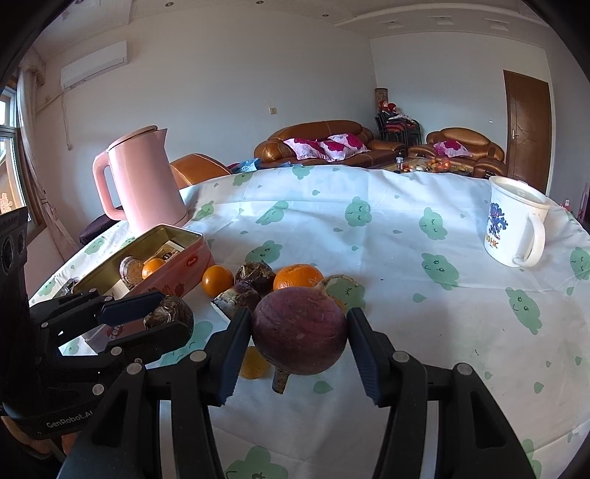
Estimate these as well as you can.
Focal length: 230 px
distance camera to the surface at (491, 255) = 0.2 m
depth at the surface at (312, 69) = 2.6 m
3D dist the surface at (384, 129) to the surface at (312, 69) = 1.7 m
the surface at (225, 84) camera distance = 2.0 m
